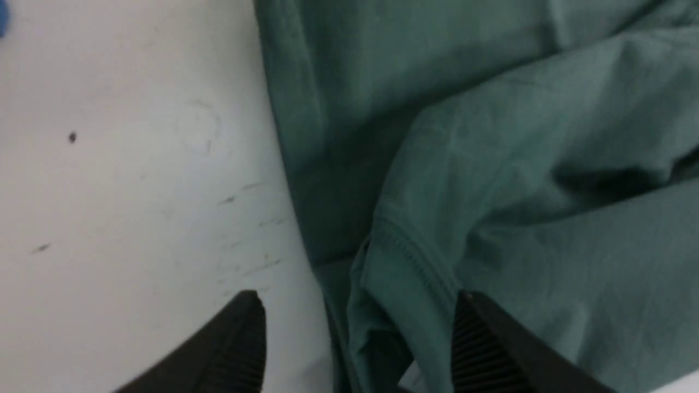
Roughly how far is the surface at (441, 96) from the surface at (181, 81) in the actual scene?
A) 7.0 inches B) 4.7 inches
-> B) 4.7 inches
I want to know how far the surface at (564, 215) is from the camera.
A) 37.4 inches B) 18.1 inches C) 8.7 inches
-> C) 8.7 inches
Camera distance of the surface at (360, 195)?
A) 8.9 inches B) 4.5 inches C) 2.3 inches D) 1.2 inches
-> A) 8.9 inches
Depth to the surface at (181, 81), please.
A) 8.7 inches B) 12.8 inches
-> A) 8.7 inches
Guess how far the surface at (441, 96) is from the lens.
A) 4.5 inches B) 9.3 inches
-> B) 9.3 inches
